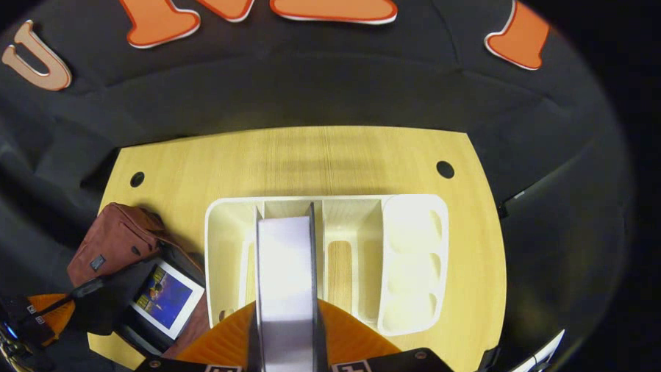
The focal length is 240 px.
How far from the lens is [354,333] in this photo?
0.097 m

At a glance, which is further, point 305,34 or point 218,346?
point 305,34

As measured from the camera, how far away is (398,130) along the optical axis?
0.648 meters

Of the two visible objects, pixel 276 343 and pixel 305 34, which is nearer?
pixel 276 343

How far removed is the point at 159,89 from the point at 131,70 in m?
0.080

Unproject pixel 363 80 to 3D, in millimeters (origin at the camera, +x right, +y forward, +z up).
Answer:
(69, 391, 215)

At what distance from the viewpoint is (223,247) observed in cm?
35.2

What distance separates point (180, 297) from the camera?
1.092 feet

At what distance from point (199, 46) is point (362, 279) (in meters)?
0.549

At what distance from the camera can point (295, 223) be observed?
0.468 feet

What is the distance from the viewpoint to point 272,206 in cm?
32.2

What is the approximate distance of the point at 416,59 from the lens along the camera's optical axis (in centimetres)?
32.1

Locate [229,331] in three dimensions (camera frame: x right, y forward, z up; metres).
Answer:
(-0.047, 0.091, -0.085)

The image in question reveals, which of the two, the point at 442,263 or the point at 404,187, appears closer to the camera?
the point at 442,263

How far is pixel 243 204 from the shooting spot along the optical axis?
31.7 centimetres

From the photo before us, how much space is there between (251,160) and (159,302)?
43.0cm

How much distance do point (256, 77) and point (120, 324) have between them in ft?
2.085
